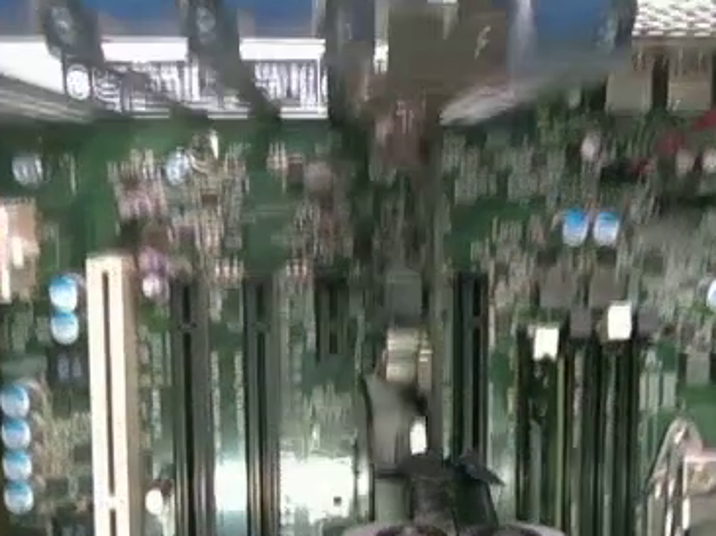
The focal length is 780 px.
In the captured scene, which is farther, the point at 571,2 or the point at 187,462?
the point at 187,462

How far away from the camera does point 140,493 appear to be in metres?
0.23

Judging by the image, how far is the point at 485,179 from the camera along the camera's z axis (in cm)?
22.8

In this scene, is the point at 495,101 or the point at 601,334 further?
the point at 601,334

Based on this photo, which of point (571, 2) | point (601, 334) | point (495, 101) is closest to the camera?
point (571, 2)

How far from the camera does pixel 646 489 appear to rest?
238 mm

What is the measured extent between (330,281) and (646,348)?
0.10m

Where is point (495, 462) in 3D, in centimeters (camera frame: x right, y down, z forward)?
(4.2, 5.9, 23.5)

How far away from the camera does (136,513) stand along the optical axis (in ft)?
0.75

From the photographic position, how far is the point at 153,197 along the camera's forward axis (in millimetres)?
226

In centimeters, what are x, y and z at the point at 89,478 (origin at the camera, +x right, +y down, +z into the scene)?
(-7.8, 6.1, 23.3)

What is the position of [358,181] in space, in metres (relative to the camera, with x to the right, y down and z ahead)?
(0.000, -0.025, 0.227)

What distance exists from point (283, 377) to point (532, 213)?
8.9 centimetres

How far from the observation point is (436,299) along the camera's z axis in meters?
0.23

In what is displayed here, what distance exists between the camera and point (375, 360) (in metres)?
0.23

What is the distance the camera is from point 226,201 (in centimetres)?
22.7

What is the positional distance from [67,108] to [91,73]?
0.07 metres

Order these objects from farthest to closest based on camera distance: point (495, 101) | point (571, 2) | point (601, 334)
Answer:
1. point (601, 334)
2. point (495, 101)
3. point (571, 2)

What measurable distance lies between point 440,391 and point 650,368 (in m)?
0.07

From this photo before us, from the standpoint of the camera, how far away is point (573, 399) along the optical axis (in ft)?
0.77

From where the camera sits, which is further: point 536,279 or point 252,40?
point 536,279

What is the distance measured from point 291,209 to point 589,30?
0.13 m

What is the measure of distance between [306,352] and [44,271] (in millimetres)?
78
